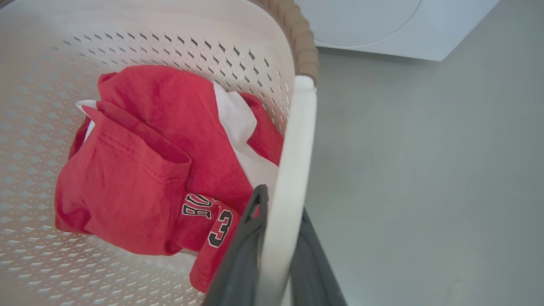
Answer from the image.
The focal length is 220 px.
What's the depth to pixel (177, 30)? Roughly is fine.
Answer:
Around 16 centimetres.
